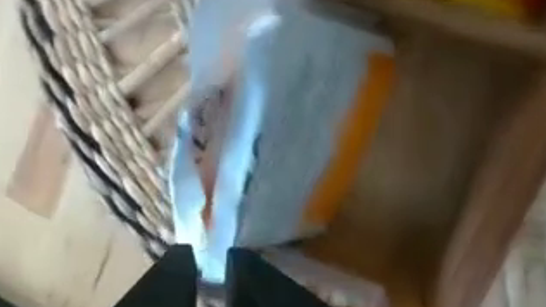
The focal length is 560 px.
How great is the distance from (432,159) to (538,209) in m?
0.035

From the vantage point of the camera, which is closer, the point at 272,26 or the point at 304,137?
the point at 272,26

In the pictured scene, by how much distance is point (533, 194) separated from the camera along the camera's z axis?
0.149 meters

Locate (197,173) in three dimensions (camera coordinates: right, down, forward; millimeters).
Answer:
(-17, 4, 123)

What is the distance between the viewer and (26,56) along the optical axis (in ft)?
0.699

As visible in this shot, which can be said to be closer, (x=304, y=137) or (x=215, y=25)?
(x=215, y=25)

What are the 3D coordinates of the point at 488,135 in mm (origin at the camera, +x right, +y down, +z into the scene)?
(64, -5, 184)

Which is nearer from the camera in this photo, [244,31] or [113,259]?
[244,31]

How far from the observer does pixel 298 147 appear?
0.140 meters

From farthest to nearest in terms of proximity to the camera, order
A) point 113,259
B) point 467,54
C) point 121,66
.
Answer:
1. point 113,259
2. point 121,66
3. point 467,54

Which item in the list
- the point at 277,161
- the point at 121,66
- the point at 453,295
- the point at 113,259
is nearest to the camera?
the point at 277,161

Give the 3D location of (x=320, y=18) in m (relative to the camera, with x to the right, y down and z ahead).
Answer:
(0.010, -0.029, 0.126)

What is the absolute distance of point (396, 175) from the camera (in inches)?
7.49

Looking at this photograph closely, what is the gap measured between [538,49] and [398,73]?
0.048 metres

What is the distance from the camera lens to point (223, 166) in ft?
0.397

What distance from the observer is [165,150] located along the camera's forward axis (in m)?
0.209

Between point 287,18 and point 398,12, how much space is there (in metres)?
0.039

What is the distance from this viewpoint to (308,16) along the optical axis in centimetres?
12.1

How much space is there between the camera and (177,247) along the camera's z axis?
103mm

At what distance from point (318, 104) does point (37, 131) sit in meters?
0.133

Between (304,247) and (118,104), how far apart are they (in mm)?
90

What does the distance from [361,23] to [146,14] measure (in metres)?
0.086

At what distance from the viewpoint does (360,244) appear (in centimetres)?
18.9
